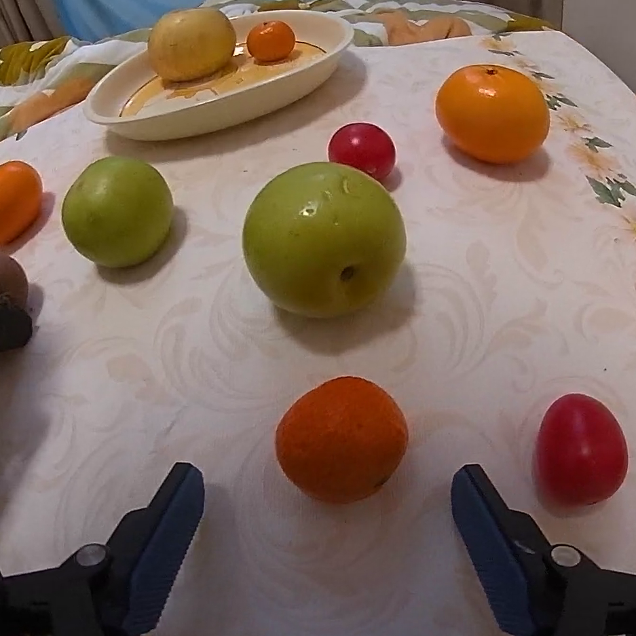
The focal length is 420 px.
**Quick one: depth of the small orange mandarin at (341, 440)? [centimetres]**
It's roughly 10.1 centimetres from the lens.

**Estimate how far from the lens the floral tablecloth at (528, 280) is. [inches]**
Its depth is about 6.0 inches.

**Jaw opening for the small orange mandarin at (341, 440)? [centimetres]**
I'd put it at 3.1 centimetres.

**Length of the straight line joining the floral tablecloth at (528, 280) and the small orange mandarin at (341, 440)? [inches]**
Estimated: 4.2 inches.

